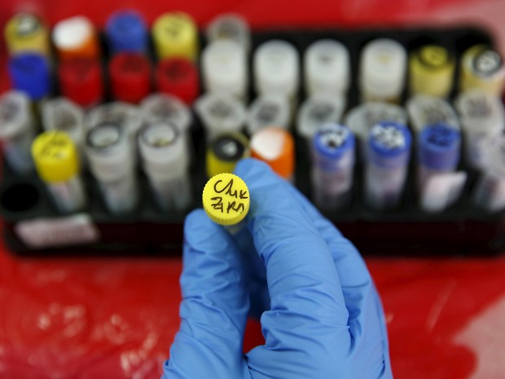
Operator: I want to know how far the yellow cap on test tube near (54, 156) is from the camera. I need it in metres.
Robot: 0.287
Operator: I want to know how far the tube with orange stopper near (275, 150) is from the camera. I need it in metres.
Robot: 0.285
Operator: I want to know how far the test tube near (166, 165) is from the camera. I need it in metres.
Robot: 0.289
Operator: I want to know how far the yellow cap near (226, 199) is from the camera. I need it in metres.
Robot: 0.244
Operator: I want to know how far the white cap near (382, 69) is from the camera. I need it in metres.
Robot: 0.307
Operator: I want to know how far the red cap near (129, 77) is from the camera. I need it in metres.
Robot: 0.308
